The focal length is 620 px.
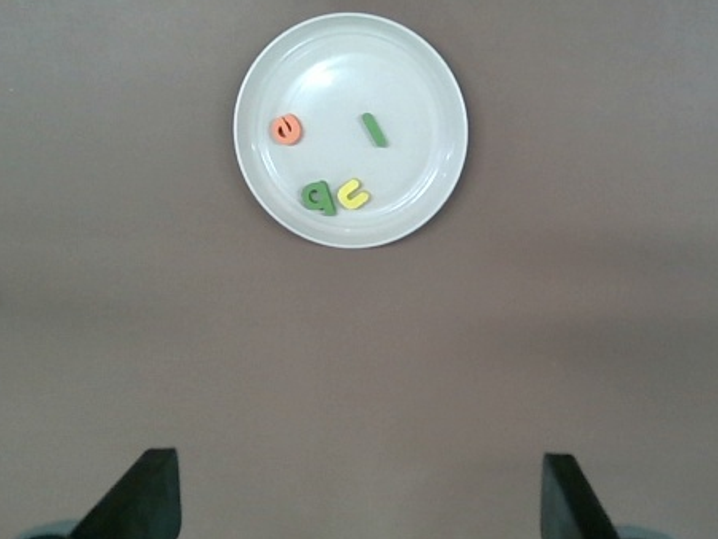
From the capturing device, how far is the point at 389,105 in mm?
531

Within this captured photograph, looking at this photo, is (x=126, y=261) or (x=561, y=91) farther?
(x=126, y=261)

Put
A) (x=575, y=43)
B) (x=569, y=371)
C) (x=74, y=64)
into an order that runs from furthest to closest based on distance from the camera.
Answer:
(x=569, y=371), (x=74, y=64), (x=575, y=43)

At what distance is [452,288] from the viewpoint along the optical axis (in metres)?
0.577

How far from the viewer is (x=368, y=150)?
54.3 centimetres

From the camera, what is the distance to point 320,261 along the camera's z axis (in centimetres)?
58.0

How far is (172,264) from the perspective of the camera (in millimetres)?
592

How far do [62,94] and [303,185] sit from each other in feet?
0.741

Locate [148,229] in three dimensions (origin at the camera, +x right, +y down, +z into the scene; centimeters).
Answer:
(-19.4, -3.7, 58.5)

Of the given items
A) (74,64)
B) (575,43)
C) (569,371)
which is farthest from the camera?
(569,371)

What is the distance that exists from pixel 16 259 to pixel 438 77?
1.404 feet

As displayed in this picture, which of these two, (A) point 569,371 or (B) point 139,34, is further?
(A) point 569,371

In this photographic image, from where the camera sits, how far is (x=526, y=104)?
1.723ft

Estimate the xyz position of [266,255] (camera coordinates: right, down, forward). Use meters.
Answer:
(-0.085, -0.014, 0.582)

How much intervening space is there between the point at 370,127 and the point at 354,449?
32.0cm

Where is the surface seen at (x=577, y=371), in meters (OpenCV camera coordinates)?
(0.212, 0.099, 0.589)

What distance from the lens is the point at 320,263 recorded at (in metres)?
0.580

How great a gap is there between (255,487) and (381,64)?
439 mm

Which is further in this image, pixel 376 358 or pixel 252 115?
pixel 376 358

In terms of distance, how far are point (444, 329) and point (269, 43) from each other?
0.987 feet

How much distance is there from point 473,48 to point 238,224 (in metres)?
0.264

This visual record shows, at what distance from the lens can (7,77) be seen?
1.822ft

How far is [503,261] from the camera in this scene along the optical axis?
566 millimetres
